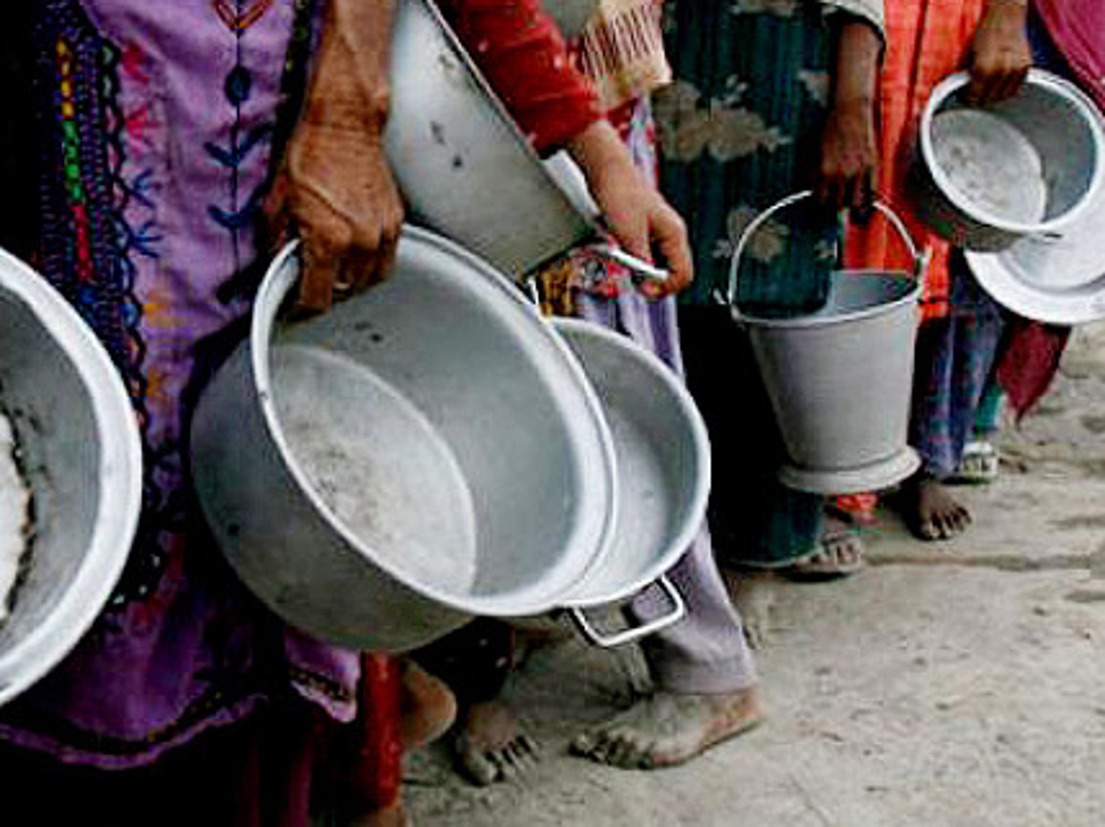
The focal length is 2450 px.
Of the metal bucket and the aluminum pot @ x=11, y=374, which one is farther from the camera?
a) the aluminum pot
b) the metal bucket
b
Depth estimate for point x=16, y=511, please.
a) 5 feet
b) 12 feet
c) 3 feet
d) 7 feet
a
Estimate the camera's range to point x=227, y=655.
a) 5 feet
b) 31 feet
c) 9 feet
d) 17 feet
a
